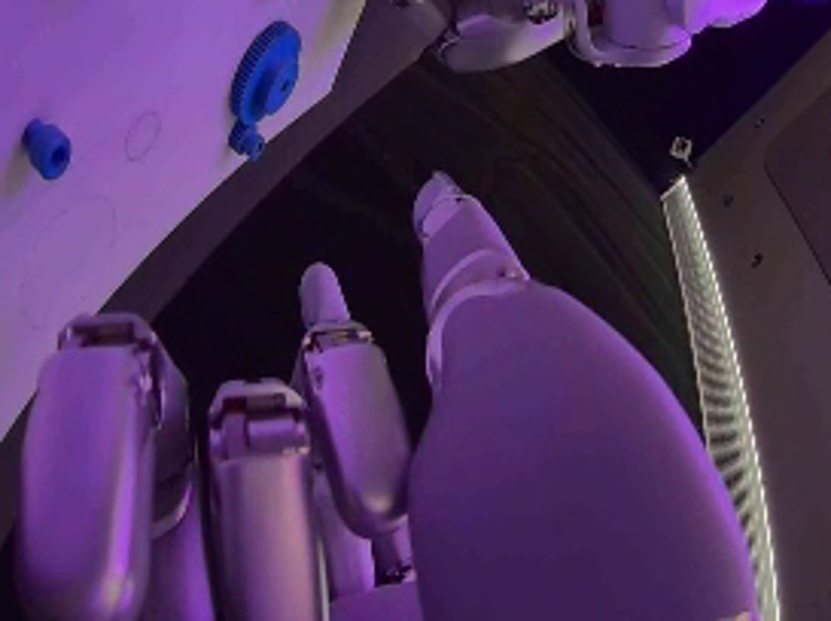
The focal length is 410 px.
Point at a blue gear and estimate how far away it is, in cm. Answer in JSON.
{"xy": [266, 80], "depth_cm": 22.5}
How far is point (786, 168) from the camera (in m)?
1.787
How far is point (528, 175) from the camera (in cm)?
162.7
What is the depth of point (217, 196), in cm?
30.7
